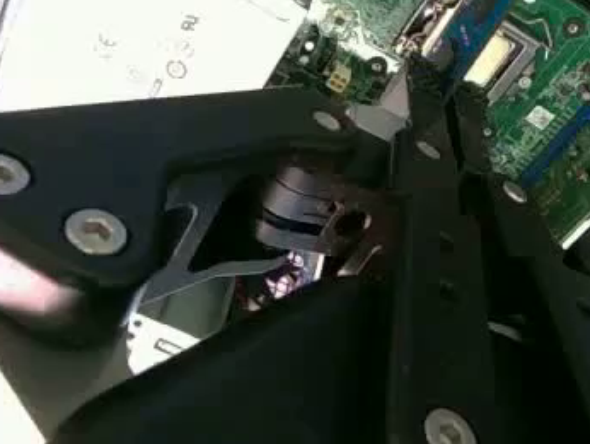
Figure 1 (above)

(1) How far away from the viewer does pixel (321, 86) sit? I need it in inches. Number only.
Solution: 14.6
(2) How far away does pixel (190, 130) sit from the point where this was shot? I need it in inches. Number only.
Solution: 3.8
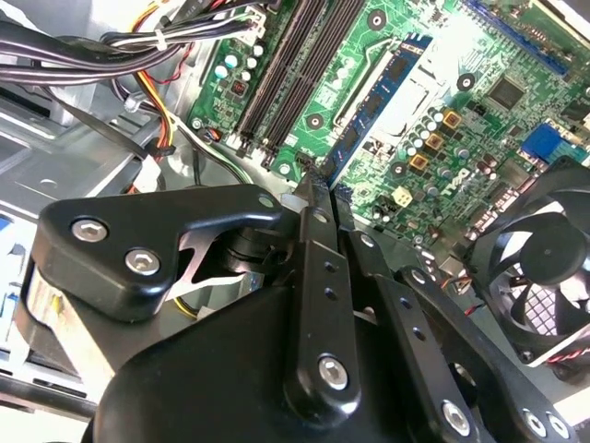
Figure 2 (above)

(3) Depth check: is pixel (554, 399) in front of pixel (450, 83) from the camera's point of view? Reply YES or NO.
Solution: YES
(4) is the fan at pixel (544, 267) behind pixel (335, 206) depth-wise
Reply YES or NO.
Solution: YES
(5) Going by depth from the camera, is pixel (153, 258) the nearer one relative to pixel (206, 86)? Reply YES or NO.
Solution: YES
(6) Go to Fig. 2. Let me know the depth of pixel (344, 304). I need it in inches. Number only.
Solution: 3.3
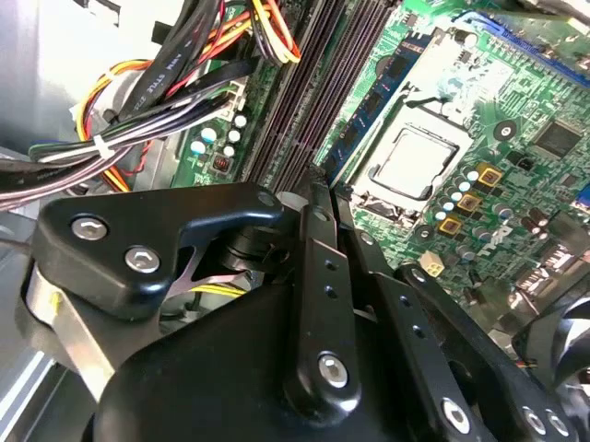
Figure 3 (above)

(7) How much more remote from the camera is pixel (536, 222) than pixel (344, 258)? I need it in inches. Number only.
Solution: 5.3
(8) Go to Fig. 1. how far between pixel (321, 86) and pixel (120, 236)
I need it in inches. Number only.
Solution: 12.0
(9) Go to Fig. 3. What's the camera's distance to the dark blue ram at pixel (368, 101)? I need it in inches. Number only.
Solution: 6.8
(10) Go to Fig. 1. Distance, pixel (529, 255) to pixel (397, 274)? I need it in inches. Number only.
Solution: 1.1
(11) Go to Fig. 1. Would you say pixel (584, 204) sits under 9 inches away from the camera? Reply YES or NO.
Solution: NO
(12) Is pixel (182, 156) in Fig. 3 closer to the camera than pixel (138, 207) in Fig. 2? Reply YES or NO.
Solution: NO
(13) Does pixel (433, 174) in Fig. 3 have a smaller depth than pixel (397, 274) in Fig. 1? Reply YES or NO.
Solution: NO
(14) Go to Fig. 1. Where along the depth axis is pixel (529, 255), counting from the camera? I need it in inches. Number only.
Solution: 4.0
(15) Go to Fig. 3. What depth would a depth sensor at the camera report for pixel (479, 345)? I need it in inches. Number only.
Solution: 3.8
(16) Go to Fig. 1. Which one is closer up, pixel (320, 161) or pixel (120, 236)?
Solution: pixel (120, 236)
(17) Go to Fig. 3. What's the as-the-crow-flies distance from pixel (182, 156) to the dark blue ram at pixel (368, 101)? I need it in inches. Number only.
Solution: 4.3
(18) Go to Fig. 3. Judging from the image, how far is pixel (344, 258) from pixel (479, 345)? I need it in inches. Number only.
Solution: 1.7
